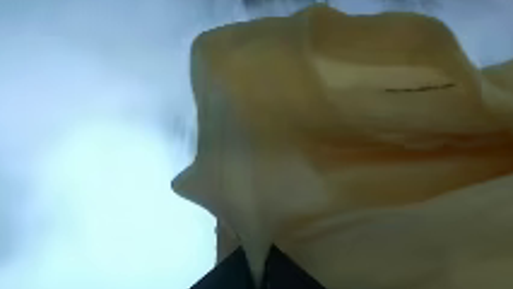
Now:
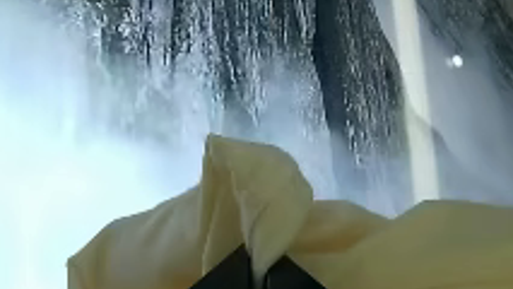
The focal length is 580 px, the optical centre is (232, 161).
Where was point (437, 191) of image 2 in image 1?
[492, 20]
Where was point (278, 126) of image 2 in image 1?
[356, 1]
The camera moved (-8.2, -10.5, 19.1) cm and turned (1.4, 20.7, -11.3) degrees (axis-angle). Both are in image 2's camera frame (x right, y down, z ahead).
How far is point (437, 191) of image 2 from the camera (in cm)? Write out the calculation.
In image 1: (492, 20)
Lens distortion: small
Corrected for the turn = (492, 20) rotated by (-1.4, -20.7, 11.3) degrees = (286, 76)
Shift in x = 286 − 437 = -151 px
Pixels from centre = 286 − 232 = 54 px
Depth = (focal length × move right − pixels from centre × move ahead) ÷ shift = (580 × (-8.2) − 54 × 19.1) ÷ (-151) = (-4756 − 1031.4) ÷ (-151) = -5787.4 ÷ (-151) = 38.3 cm
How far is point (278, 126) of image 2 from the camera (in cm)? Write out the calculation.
In image 1: (356, 1)
Lens distortion: small
Corrected for the turn = (356, 1) rotated by (-1.4, -20.7, 11.3) degrees = (172, 25)
Shift in x = 172 − 278 = -106 px
Pixels from centre = 172 − 232 = -60 px
Depth = (focal length × move right − pixels from centre × move ahead) ÷ shift = (580 × (-8.2) − (-60) × 19.1) ÷ (-106) = (-4756 − (-1146)) ÷ (-106) = -3610 ÷ (-106) = 34.1 cm
